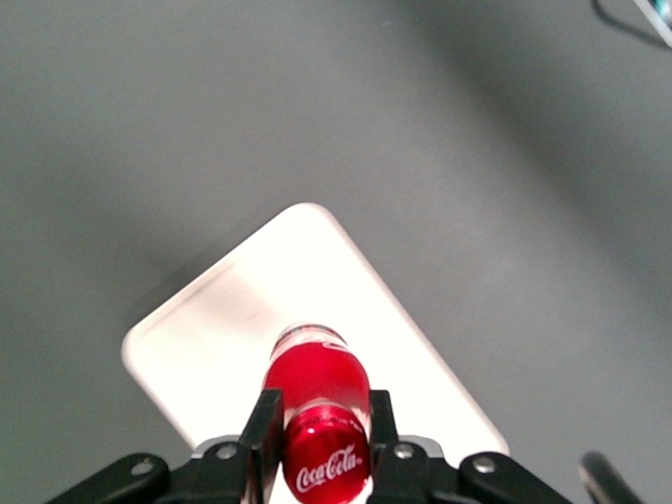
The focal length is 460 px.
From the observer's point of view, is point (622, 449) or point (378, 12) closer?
point (378, 12)

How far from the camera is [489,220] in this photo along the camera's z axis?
482mm

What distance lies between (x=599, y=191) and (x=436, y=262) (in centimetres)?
19.1

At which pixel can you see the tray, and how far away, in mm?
(307,268), 479 mm

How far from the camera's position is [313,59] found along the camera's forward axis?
47.0cm

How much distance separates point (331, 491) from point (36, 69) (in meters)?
0.51

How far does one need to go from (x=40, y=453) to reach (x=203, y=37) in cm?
45.9

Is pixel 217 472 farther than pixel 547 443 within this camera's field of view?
No

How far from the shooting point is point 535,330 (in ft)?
1.61

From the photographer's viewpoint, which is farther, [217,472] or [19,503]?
[19,503]

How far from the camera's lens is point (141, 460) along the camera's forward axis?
0.11 m

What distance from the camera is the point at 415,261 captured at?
483mm

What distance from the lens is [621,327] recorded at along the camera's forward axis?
0.49 meters

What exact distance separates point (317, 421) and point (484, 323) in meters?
0.39

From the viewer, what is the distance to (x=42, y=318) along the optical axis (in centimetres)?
47.7

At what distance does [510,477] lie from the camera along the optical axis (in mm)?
95

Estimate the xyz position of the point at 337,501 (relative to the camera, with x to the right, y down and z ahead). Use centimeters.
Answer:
(0.1, 7.1, 13.1)

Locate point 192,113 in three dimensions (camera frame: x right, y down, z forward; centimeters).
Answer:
(-14.4, -14.0, 47.0)
